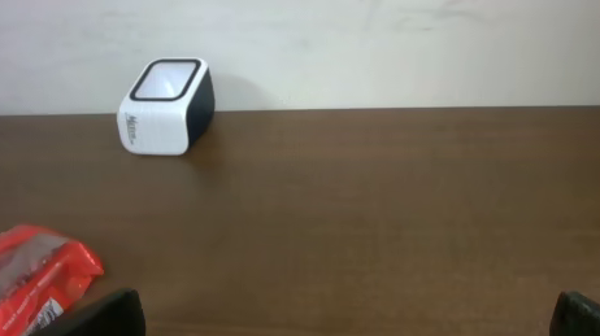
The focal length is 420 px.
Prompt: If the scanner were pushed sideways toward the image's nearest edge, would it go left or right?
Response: Left

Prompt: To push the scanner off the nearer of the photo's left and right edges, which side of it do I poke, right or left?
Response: Right

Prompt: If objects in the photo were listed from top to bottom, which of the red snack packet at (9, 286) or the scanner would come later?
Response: The red snack packet

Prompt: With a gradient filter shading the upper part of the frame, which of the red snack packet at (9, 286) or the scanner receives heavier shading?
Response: The scanner

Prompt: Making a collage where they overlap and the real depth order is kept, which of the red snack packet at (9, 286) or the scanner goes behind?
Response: The scanner

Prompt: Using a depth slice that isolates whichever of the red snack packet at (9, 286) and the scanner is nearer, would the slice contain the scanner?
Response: No

